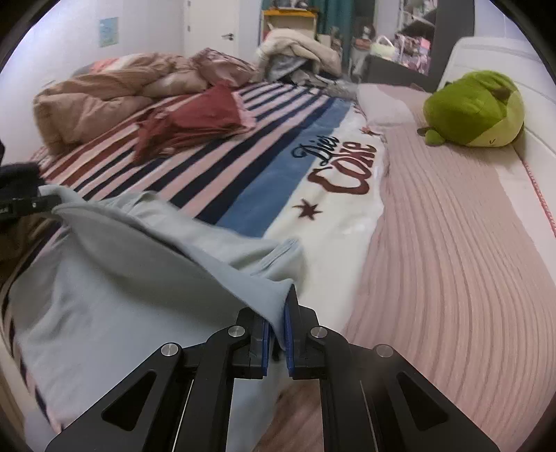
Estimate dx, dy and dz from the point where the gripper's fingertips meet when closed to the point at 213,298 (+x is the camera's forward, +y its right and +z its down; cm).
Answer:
(0.7, -4.1, 0.5)

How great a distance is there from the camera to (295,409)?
4.47 inches

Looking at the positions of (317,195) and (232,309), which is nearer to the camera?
(232,309)

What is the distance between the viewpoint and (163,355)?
0.189 feet

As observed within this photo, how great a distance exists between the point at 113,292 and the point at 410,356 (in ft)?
0.754

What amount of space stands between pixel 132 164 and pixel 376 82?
47.43 inches

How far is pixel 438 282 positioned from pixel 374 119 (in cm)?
56.1

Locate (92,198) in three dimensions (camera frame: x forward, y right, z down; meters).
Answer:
(0.281, -0.330, -0.069)

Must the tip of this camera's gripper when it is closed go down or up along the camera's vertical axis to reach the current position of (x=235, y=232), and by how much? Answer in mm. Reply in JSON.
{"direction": "up", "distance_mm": 41}

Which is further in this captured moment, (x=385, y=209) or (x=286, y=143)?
(x=286, y=143)

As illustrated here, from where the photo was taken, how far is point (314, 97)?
737mm

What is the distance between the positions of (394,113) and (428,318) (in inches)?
23.86

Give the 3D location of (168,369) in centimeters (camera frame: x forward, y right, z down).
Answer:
(5.2, -3.3, 4.2)

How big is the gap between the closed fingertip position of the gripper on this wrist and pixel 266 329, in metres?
0.051

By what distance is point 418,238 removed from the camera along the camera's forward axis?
0.553ft

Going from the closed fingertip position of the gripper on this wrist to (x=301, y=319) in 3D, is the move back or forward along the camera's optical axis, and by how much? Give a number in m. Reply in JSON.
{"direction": "back", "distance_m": 0.045}

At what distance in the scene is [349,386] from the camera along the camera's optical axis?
4.8 centimetres

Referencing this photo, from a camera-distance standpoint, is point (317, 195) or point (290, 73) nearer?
point (317, 195)

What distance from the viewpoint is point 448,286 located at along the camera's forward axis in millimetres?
117

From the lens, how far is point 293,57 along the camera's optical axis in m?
1.149

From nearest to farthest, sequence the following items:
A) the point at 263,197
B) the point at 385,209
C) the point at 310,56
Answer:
the point at 385,209, the point at 263,197, the point at 310,56

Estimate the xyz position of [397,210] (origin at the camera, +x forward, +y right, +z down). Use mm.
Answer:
(220, 144, -31)

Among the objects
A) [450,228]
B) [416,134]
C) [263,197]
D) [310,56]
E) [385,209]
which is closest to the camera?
[450,228]

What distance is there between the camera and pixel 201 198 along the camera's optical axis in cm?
29.0

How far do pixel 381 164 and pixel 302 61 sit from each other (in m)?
1.385

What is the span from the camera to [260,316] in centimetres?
8.5

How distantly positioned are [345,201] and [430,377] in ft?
0.812
